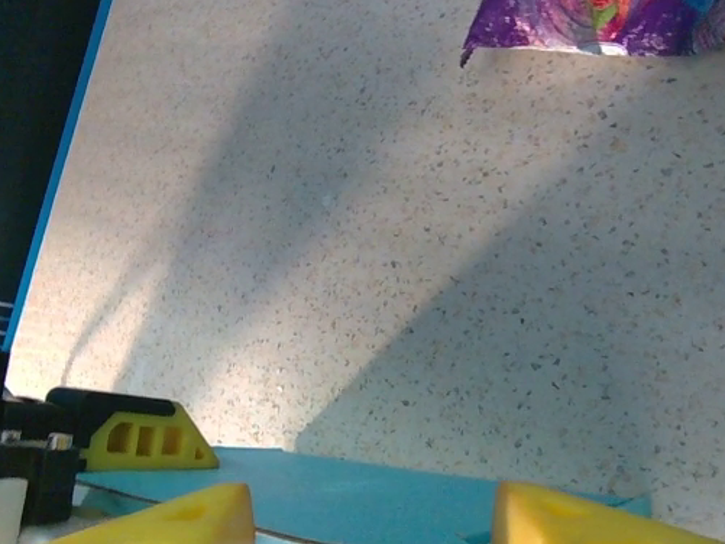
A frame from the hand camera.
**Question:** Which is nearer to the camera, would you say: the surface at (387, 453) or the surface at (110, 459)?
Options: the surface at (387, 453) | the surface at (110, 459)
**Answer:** the surface at (110, 459)

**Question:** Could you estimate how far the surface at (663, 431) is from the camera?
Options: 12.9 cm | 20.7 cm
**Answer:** 20.7 cm

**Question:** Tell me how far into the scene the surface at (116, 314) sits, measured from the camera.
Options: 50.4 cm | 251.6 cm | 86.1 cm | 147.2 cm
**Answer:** 50.4 cm

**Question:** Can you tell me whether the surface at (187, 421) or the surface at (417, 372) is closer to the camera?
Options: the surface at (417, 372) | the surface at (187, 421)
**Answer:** the surface at (187, 421)

